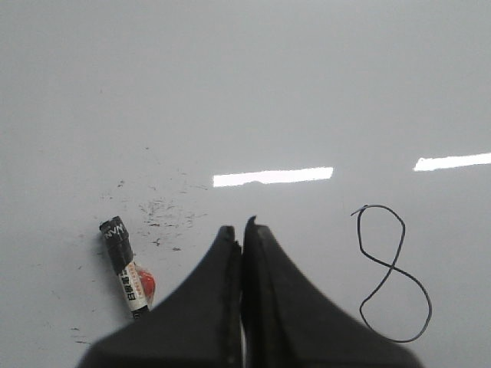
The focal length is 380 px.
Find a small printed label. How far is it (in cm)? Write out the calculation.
Pixel: (128, 276)
Endpoints: (125, 267), (139, 308)
Size in pixels = √((139 − 125)² + (308 − 267)²) = 43 px
Physical size ≈ 3.7 cm
Depth = focal length × physical size / size in pixels = 380 × 3.7 / 43 = 32.7 cm
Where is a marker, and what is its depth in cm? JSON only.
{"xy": [115, 233], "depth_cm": 32.5}
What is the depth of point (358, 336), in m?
0.064
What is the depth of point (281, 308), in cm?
7.3
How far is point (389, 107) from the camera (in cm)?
40.7
